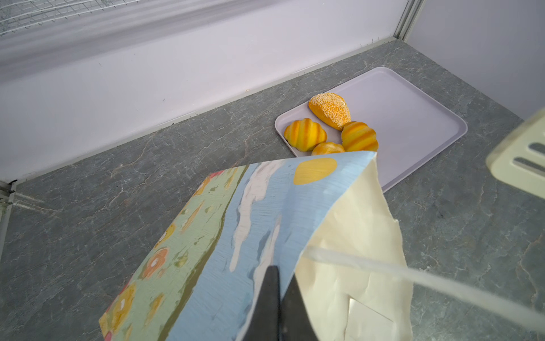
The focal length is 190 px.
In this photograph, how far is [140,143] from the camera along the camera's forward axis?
462 millimetres

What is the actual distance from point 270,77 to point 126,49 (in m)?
0.33

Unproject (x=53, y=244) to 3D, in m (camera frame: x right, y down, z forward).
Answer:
(-0.413, 0.132, 0.355)

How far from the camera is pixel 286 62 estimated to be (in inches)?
21.79

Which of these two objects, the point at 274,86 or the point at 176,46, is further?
the point at 274,86

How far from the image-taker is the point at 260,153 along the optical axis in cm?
43.5

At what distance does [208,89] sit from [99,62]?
0.21m

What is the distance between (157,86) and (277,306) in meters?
0.52

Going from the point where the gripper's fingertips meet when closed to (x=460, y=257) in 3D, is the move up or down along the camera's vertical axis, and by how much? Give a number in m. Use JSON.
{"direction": "down", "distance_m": 0.089}

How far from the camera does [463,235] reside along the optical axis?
0.34m

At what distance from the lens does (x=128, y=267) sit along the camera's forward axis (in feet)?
1.09

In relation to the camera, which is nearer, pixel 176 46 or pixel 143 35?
pixel 143 35

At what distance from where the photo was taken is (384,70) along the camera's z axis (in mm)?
549

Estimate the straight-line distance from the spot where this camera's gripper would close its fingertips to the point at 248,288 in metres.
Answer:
0.02

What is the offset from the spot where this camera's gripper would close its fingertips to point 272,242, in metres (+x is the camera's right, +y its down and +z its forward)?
(-0.001, -0.011, 0.016)

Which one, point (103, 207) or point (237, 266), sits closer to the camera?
point (237, 266)

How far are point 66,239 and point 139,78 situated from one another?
1.071ft

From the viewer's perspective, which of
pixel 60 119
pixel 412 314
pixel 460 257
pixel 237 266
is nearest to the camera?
pixel 237 266

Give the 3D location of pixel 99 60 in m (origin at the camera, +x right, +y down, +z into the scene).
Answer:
(-0.339, -0.192, 0.366)

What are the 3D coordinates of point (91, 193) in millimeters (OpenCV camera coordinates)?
(-389, 51, 402)

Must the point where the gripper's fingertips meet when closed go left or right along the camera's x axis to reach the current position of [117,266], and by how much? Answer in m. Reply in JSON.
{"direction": "left", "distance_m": 0.276}

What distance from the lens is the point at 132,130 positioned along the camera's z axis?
1.571 ft

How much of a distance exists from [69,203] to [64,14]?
1.054ft

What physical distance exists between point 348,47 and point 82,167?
0.79 meters

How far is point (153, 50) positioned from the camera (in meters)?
0.39

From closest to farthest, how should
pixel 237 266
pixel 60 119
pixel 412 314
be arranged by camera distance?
1. pixel 237 266
2. pixel 412 314
3. pixel 60 119

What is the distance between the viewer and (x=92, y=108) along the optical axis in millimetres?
414
